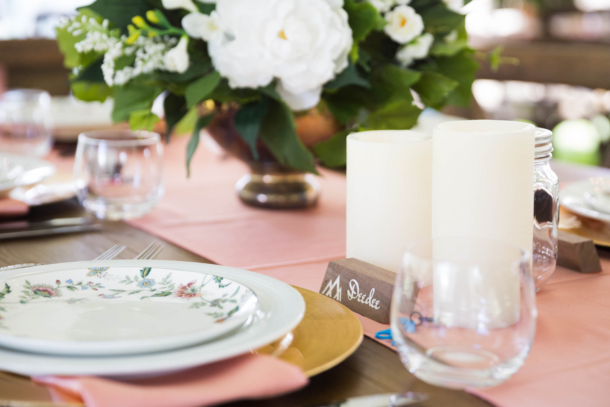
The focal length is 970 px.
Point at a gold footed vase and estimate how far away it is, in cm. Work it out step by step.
Pixel: (267, 168)
Endpoints: (207, 131), (318, 181)
Size in the image = √((318 - 207)² + (181 - 131)²) = 122 px
Actual size ≈ 14.8 cm
Distance = focal length · actual size / size in the image = 970 · 14.8 / 122 = 117.7 cm
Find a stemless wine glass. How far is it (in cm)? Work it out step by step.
Pixel: (464, 310)
Endpoints: (458, 387), (469, 238)
Size in the image = √((469 - 458)² + (387 - 238)²) = 149 px
Actual size ≈ 9.4 cm
Distance = focal length · actual size / size in the image = 970 · 9.4 / 149 = 61.2 cm
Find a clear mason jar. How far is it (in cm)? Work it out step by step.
Pixel: (544, 210)
Endpoints: (538, 290), (545, 129)
Size in the image = √((545 - 538)² + (290 - 129)²) = 161 px
Actual size ≈ 13.4 cm
Distance = focal length · actual size / size in the image = 970 · 13.4 / 161 = 80.7 cm
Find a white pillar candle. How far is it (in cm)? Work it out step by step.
Pixel: (483, 202)
Endpoints: (483, 120), (490, 325)
Size in the image = √((490 - 483)² + (325 - 120)²) = 205 px
Actual size ≈ 15.3 cm
Distance = focal length · actual size / size in the image = 970 · 15.3 / 205 = 72.4 cm
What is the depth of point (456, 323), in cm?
61.0
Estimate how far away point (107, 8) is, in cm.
102.1
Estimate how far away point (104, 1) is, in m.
1.018
